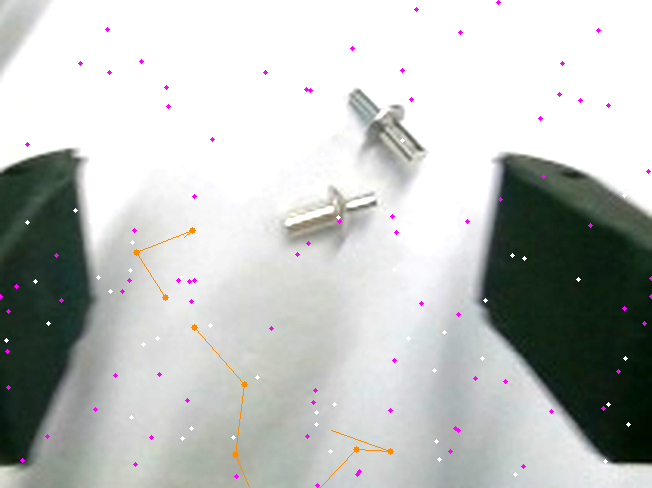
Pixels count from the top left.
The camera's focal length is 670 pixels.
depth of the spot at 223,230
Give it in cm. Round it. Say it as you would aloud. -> Twelve centimetres.
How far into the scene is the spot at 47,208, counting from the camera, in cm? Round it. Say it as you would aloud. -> Nine centimetres.
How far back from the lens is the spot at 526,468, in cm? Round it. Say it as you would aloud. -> Thirteen centimetres.
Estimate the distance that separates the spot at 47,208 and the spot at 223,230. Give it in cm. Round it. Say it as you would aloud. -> Four centimetres.
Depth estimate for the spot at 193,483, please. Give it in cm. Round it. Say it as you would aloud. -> Eleven centimetres.
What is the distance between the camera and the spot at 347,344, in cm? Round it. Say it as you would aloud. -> Twelve centimetres.
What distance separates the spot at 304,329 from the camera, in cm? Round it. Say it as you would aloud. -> Twelve centimetres.
